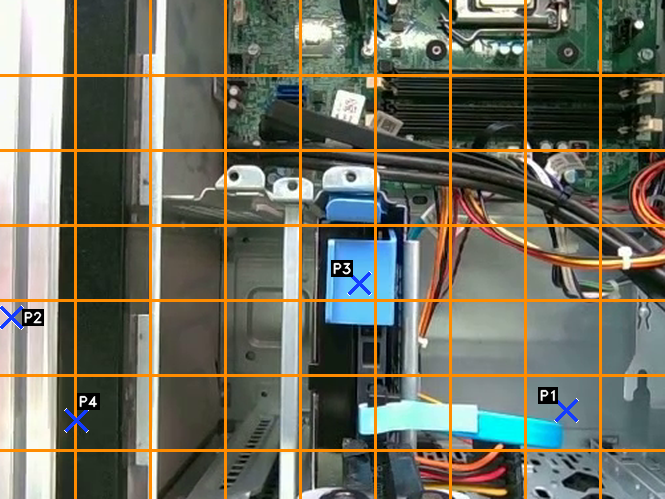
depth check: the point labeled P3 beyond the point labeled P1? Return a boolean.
False

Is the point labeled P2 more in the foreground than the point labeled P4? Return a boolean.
False

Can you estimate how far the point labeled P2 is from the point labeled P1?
34.5cm.

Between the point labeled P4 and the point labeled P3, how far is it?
8.9cm.

